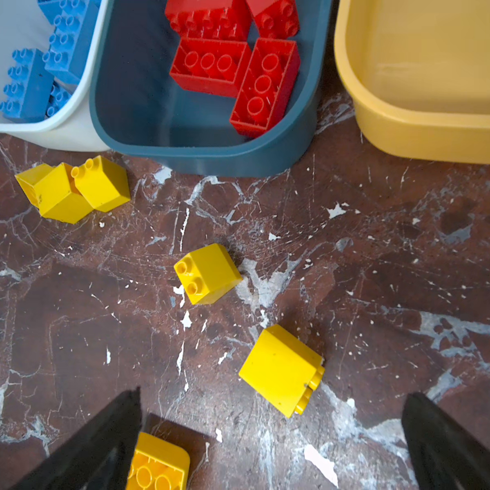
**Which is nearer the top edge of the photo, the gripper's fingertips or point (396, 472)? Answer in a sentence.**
The gripper's fingertips are nearer the top of the photo than point (396, 472).

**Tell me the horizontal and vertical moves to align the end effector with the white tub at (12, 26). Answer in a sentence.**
You'd go 25.8 cm to the left and 14.9 cm up.

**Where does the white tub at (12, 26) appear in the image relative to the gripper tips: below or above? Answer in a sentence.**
In the image, the white tub at (12, 26) is above the gripper tips.

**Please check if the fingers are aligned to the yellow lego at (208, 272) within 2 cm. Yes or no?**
no

